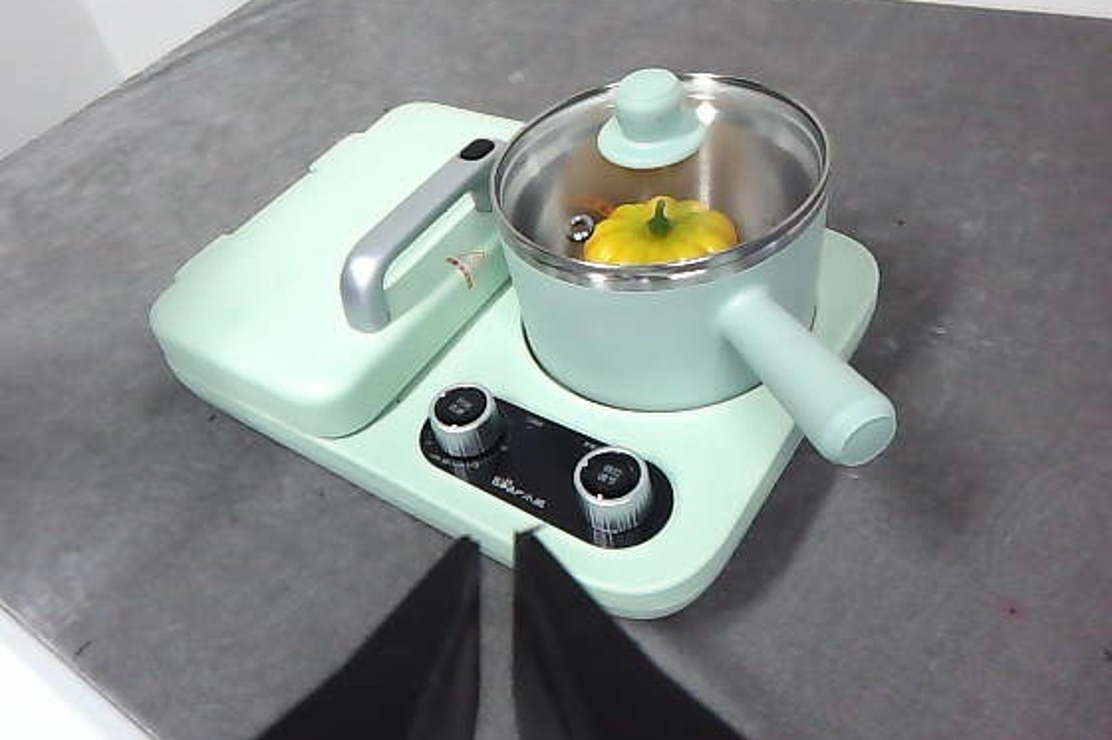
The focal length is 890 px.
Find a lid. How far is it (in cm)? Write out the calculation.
Location: (660, 127)
Edges: (493, 179), (825, 179)
Size in the image = 825 - 493 = 332 px
True size ≈ 15.1 cm
Distance = focal length × true size / size in the image = 890 × 15.1 / 332 = 40.5 cm
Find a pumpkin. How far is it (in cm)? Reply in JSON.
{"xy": [660, 233], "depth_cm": 44.1}
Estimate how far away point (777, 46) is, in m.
0.753
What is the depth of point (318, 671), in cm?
43.5
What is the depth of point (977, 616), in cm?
39.1
